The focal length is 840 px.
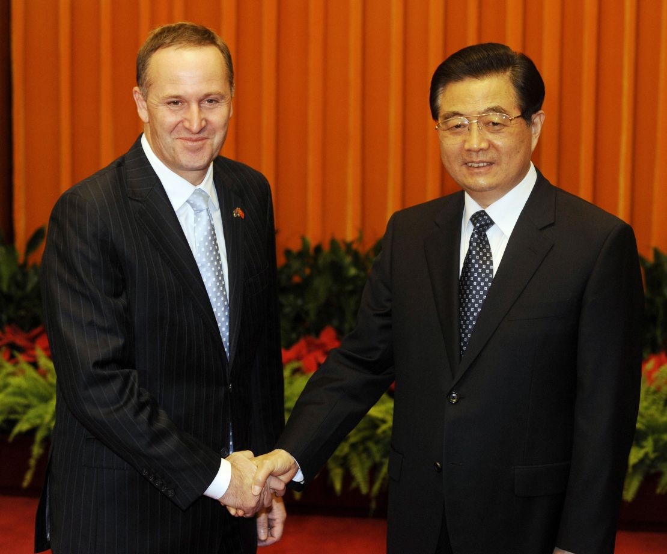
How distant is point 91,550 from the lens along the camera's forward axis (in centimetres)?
193

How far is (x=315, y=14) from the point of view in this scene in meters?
4.64

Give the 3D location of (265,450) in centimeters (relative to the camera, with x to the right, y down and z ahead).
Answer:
(-18, 46, 224)

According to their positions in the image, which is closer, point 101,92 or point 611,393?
point 611,393

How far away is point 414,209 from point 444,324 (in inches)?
15.1

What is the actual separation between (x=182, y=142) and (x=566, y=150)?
3125 mm

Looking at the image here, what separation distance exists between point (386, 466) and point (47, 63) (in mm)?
3111

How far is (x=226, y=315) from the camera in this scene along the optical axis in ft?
6.79

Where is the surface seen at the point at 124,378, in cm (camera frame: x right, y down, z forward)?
(-46, 22, 186)

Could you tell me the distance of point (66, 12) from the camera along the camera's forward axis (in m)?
4.82

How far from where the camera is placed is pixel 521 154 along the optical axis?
1998mm

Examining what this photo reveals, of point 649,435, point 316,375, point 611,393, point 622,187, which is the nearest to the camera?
point 611,393

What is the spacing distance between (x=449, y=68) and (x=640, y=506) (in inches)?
88.4

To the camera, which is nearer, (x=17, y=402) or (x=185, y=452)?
(x=185, y=452)

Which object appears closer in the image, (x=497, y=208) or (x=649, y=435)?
(x=497, y=208)

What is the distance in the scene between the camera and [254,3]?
472 cm

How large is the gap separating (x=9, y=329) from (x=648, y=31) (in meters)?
3.69

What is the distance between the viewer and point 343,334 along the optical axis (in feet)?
14.2

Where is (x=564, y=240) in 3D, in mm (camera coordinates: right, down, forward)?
(522, -82, 1903)

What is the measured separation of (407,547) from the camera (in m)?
1.98

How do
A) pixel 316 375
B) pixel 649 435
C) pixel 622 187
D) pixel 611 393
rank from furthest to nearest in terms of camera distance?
pixel 622 187, pixel 649 435, pixel 316 375, pixel 611 393

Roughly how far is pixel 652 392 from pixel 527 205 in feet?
6.53

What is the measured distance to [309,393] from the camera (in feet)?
7.39
